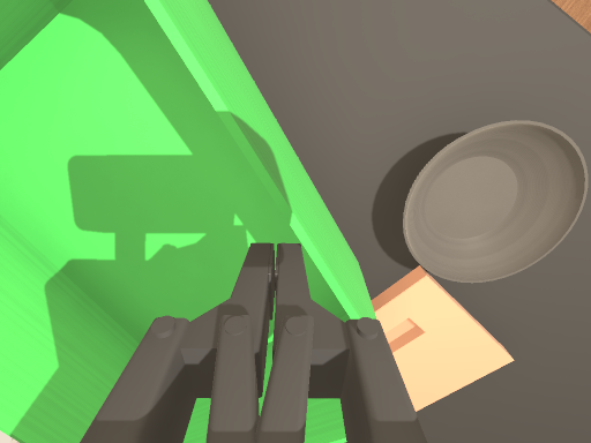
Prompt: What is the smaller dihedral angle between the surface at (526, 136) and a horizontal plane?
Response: about 48 deg

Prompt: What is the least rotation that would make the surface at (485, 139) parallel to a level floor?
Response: about 44 deg

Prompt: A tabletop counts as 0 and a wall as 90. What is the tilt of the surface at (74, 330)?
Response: about 90 deg

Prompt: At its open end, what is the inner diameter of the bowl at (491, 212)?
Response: about 8.4 centimetres

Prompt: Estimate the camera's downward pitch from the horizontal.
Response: about 66 deg

